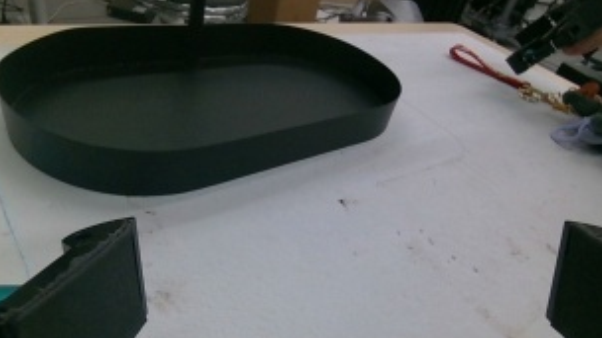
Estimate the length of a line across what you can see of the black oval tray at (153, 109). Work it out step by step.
True size ≈ 25.1 cm
Edges: (5, 112), (393, 106)
Size in pixels = √((393 − 5)² + (112 − 106)²) = 388 px
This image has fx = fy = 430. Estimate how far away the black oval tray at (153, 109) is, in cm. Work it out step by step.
Distance = focal length × true size / size in pixels = 430 × 25.1 / 388 = 27.8 cm
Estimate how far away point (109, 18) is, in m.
1.93
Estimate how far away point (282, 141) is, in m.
0.28
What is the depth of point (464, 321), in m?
0.23
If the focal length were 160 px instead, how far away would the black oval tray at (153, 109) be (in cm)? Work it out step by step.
Distance = focal length × true size / size in pixels = 160 × 25.1 / 388 = 10.4 cm
